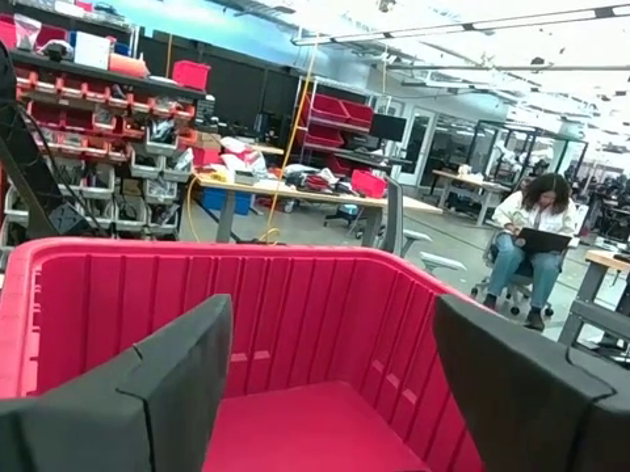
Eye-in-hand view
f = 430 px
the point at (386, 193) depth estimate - 267.4 cm
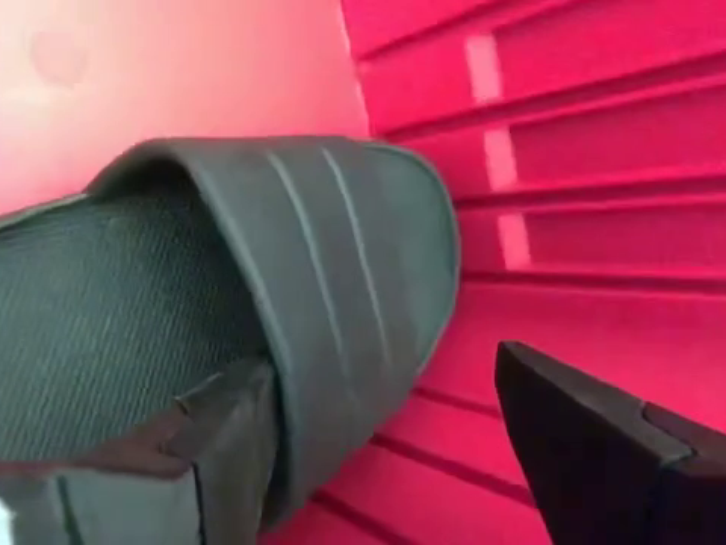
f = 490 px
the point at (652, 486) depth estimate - 6.1 cm
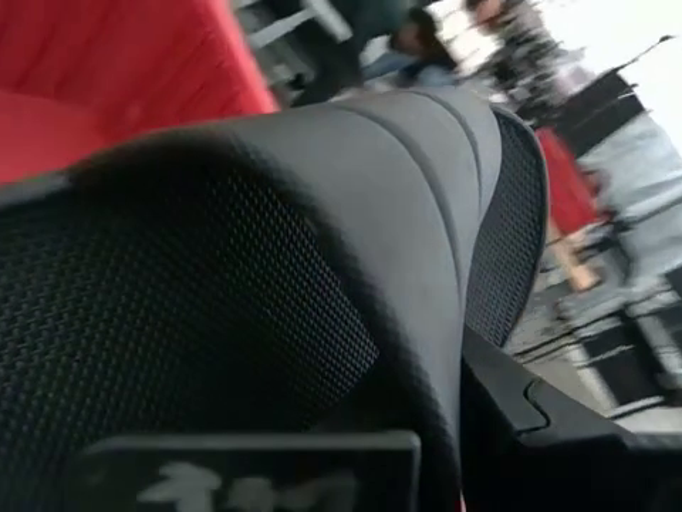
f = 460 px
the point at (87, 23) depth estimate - 38.3 cm
